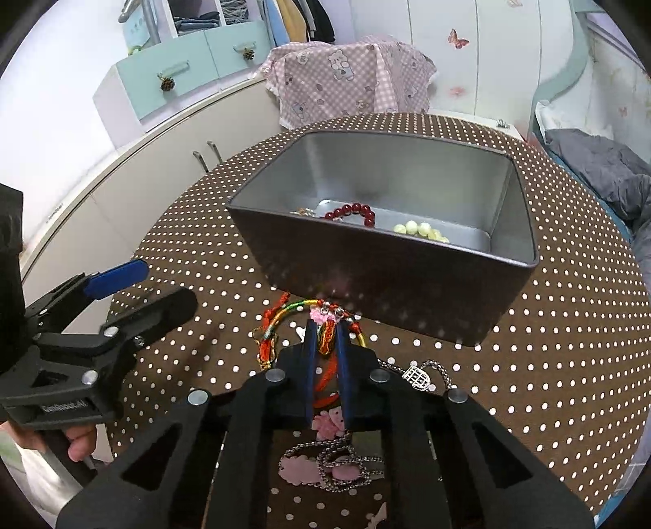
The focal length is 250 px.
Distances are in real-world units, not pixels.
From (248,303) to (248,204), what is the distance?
0.064 m

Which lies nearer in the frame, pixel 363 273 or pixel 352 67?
pixel 363 273

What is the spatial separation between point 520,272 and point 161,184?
30.82 inches

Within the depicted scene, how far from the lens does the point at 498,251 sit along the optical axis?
119 millimetres

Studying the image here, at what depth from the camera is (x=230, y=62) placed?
696 mm

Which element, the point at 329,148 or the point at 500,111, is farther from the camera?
the point at 500,111

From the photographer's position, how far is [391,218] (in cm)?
18.1

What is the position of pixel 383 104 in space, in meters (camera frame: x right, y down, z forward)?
(0.202, -0.553, 0.720)

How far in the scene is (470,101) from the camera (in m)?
1.059

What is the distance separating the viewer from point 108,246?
1.585ft

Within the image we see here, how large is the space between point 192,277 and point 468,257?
0.622 feet

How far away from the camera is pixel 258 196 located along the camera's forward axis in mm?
138

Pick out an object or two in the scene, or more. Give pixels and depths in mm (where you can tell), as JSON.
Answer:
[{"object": "silver chain necklace", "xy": [338, 464]}, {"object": "pale bead bracelet", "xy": [419, 230]}, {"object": "dark red bead bracelet", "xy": [352, 209]}, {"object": "grey metal box", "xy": [383, 269], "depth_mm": 98}]

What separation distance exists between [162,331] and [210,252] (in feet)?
0.384

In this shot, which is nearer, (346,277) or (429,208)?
(346,277)

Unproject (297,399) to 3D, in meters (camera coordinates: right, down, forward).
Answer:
(-0.008, 0.041, 0.069)

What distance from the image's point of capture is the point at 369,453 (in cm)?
8.5

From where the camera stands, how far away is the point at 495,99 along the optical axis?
96.1 centimetres
